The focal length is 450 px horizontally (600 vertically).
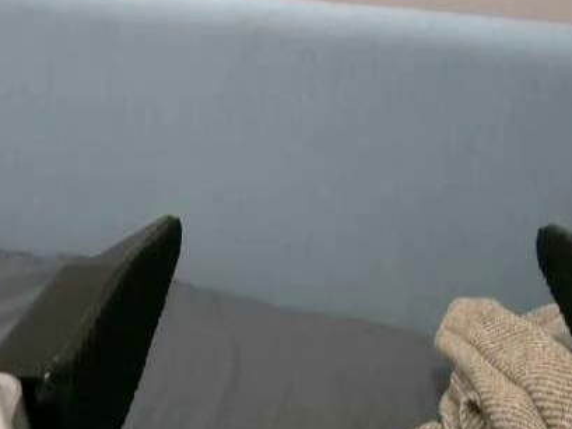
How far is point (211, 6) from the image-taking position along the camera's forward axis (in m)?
0.751

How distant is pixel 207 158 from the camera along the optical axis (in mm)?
782

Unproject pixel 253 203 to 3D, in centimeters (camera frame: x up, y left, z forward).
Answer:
(1.3, 5.3, 77.7)

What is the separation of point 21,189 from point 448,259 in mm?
778

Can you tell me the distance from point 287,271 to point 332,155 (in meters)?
0.173

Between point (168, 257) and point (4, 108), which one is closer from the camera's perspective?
point (168, 257)

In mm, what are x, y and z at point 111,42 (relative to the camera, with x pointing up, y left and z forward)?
(214, 289, 786)

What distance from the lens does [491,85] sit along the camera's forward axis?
65.3 cm

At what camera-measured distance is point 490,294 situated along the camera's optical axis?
27.81 inches

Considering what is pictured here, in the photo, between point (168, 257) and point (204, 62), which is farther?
point (204, 62)

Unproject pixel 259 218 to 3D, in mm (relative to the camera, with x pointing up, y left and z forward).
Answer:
(-6, 44, 780)

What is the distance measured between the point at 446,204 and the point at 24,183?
0.761 metres

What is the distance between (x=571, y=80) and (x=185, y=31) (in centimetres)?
59.2

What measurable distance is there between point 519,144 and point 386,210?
212 millimetres

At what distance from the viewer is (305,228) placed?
0.764 m

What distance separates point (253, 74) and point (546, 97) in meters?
0.444

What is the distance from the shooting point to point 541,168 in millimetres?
654

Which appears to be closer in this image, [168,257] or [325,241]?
[168,257]

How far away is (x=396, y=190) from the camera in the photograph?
2.341 ft

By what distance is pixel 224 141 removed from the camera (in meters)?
0.770

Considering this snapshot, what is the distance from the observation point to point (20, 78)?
83.3cm
